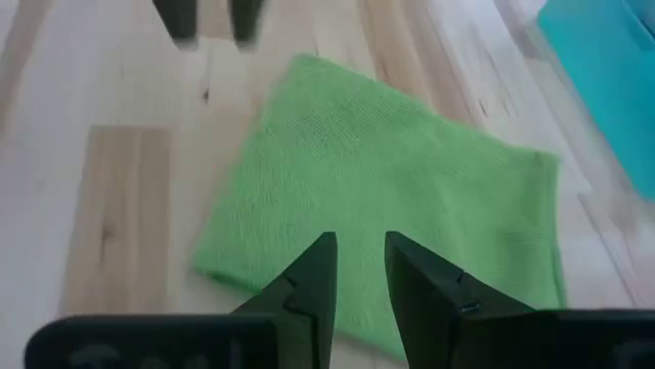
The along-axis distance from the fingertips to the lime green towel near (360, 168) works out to 3.9in.
